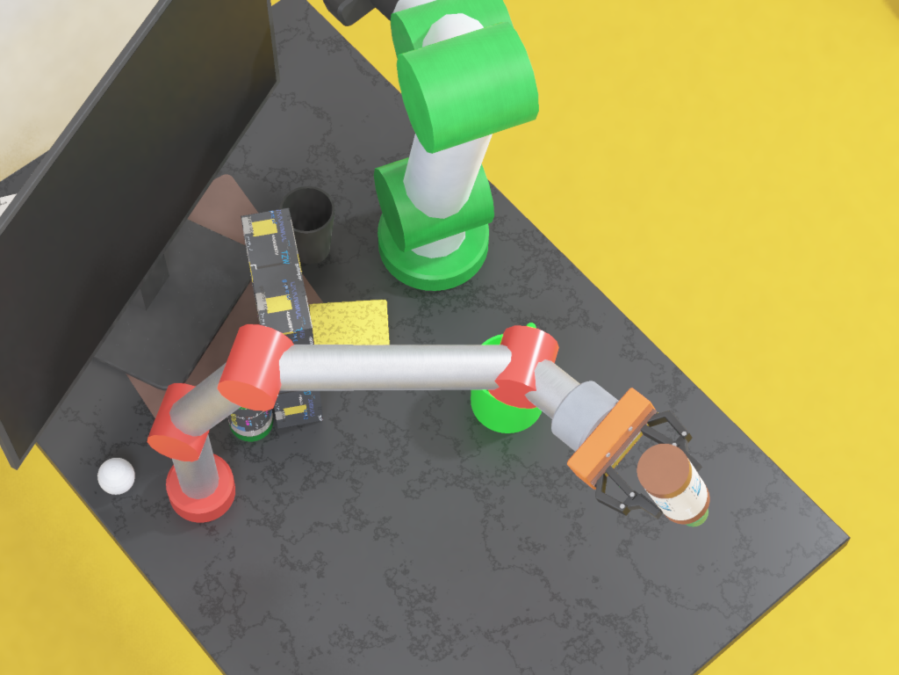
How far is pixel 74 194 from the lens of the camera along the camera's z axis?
190.3 cm

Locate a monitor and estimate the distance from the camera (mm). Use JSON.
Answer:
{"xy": [127, 214], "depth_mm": 2053}

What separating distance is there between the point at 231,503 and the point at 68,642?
3.276 feet

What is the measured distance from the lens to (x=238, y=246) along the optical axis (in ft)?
7.541

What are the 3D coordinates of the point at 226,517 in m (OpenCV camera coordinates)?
(-0.260, 0.209, 2.140)

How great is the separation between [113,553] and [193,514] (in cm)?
102.5

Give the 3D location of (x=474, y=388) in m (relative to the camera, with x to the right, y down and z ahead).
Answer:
(0.025, 0.051, 1.861)

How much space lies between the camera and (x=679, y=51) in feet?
11.775

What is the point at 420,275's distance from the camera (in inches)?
88.81

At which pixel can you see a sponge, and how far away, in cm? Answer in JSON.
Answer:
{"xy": [350, 322], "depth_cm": 223.2}

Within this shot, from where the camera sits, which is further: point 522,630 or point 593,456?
point 522,630

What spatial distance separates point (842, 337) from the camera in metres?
3.296

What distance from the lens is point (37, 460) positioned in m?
3.166

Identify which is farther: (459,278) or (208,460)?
(459,278)

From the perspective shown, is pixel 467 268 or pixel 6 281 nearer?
pixel 6 281

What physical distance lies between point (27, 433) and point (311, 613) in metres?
0.378

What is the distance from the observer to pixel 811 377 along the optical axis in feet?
10.688

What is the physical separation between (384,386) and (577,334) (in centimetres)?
48.4

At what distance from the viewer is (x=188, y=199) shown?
220.2cm
